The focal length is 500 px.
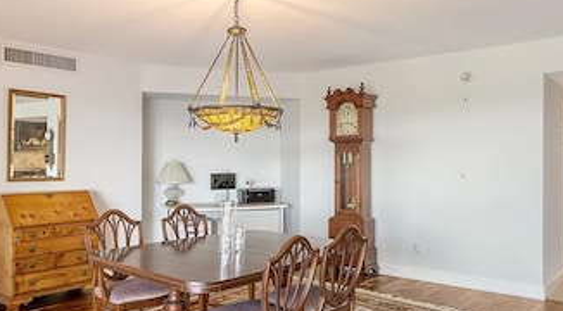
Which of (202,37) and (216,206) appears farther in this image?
(216,206)

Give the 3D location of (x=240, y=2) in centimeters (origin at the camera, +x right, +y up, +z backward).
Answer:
(-30, 108, -349)

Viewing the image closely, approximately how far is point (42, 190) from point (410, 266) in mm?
3990

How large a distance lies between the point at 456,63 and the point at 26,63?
4.32 metres

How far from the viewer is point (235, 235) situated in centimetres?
330

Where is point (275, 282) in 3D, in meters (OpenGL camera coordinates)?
(-0.04, -0.63, -2.46)

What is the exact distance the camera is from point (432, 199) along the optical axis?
5.56 m

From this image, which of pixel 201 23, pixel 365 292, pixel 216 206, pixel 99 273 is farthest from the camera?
pixel 216 206

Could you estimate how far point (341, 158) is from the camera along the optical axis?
5871 millimetres

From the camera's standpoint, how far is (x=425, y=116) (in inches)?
220

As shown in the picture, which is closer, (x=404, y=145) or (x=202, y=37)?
(x=202, y=37)

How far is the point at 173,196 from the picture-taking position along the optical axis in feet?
20.3

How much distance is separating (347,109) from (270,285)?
3633mm

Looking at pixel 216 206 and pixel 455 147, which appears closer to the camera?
pixel 455 147

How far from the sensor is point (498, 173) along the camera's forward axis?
5.15m

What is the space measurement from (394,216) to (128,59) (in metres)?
3.48

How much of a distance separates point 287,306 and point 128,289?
3.76ft

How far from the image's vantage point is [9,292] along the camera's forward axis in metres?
3.99

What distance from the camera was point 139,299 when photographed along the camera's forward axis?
3.03 m

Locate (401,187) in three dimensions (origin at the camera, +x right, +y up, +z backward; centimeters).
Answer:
(133, -36, -576)

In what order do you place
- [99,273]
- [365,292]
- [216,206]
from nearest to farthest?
[99,273]
[365,292]
[216,206]

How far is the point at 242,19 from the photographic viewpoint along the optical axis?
3928 millimetres

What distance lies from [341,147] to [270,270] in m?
3.62
